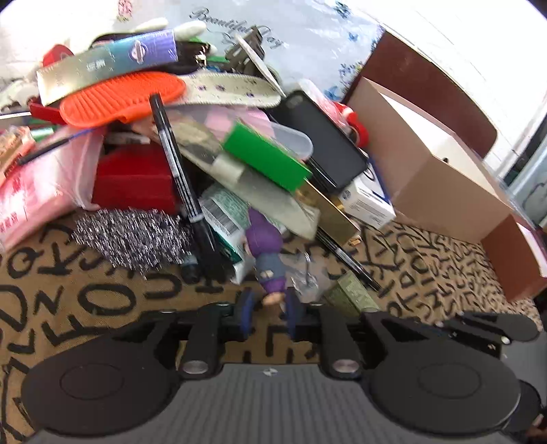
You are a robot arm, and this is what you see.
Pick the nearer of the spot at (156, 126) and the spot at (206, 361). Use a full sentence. In this photo, of the spot at (156, 126) and the spot at (206, 361), the one closer to the camera is the spot at (206, 361).
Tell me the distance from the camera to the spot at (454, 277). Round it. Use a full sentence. The image puts the spot at (454, 277) at a depth of 30 centimetres.
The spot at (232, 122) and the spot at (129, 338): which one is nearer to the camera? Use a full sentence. Between the spot at (232, 122) and the spot at (129, 338), the one closer to the camera is the spot at (129, 338).
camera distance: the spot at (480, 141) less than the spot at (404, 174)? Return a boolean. False
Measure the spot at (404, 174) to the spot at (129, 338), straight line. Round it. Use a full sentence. The actual distance between the spot at (404, 174) and the spot at (129, 338) is close to 32 centimetres.
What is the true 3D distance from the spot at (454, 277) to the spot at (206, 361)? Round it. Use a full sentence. distance from the spot at (454, 277) to the spot at (206, 361) is roughly 38 centimetres
